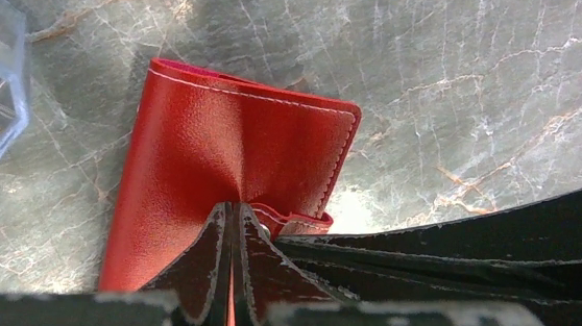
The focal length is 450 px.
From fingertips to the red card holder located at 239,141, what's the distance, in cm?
2.5

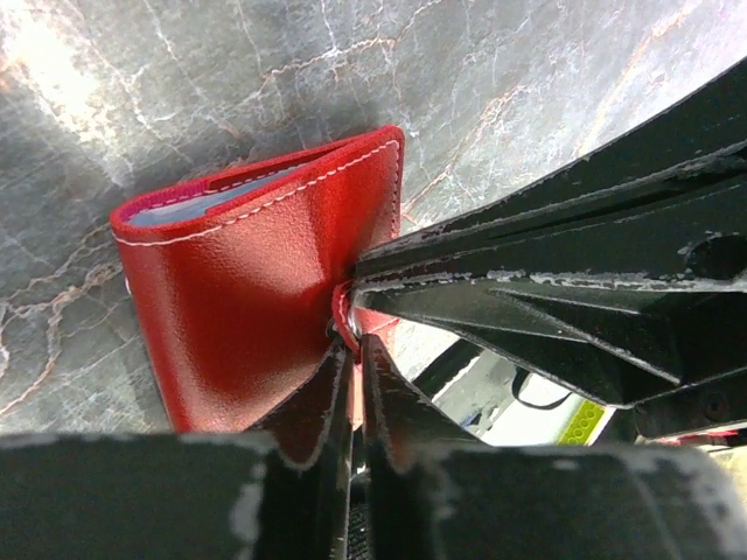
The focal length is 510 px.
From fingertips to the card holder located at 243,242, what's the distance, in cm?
5.6

